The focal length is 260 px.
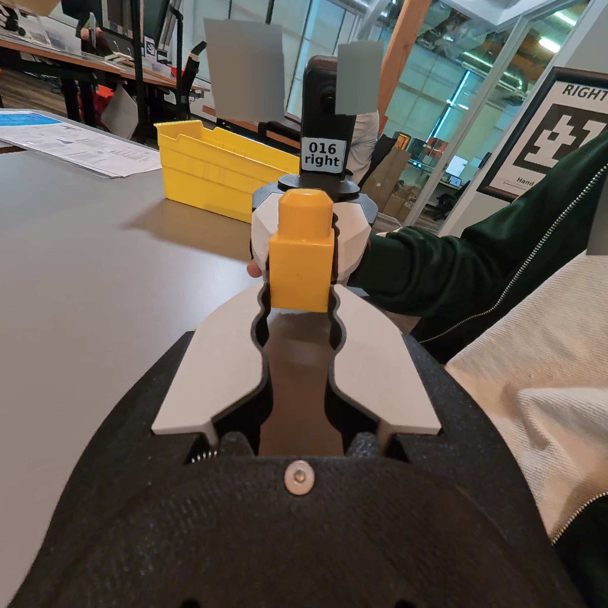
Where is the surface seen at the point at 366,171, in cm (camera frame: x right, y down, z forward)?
(50.0, -105.3, 203.1)

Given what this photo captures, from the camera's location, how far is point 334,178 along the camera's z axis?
0.796 ft

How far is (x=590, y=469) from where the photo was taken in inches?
7.48

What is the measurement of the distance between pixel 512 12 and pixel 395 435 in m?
4.756

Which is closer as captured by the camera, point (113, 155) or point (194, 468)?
point (194, 468)

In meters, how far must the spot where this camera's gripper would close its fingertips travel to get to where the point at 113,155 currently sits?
0.580

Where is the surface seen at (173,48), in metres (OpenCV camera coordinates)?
(-2.427, -4.745, 4.740)

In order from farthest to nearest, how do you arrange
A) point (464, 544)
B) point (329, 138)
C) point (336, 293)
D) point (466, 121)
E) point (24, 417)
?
point (466, 121), point (329, 138), point (24, 417), point (336, 293), point (464, 544)

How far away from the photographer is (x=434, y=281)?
1.093ft

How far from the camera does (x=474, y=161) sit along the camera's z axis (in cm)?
401.6

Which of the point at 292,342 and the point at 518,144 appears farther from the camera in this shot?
the point at 518,144

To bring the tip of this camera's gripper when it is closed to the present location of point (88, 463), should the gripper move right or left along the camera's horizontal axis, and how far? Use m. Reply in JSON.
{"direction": "left", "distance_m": 0.046}

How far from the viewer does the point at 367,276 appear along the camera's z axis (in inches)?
13.01

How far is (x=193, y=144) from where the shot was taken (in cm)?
36.6

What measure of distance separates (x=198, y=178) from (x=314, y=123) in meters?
0.261

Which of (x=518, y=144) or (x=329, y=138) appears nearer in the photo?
(x=329, y=138)

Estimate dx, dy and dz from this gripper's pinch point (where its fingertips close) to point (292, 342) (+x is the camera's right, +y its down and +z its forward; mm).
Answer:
(-10, 48, 112)

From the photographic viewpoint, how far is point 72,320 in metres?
0.197

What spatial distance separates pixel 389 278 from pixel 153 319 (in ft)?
0.895

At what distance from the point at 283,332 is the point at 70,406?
0.544 feet

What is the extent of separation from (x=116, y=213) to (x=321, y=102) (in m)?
0.298

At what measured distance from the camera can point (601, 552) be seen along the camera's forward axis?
0.559 ft

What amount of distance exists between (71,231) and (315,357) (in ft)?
0.984

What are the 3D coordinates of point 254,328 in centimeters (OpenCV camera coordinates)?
(-1.8, 0.9, 9.5)

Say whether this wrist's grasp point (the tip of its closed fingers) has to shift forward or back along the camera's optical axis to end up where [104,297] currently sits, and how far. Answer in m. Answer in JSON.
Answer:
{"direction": "forward", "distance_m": 0.080}

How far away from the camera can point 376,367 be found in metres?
0.079

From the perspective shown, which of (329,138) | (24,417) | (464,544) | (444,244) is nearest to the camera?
(464,544)
